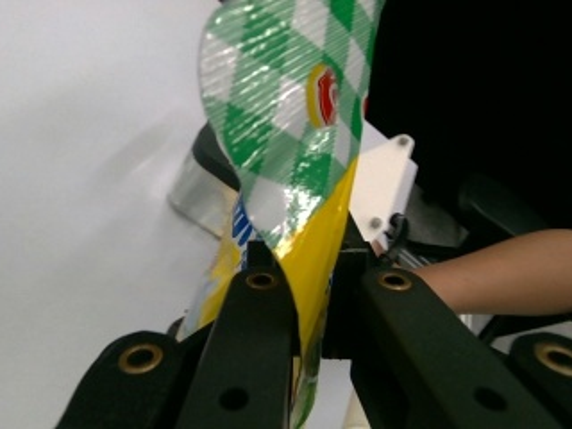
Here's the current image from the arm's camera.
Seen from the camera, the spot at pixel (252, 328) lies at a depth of 64mm.
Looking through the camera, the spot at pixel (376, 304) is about 70mm away.
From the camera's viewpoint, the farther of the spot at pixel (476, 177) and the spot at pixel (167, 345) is the spot at pixel (476, 177).
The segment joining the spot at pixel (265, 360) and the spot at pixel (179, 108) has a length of 376mm.
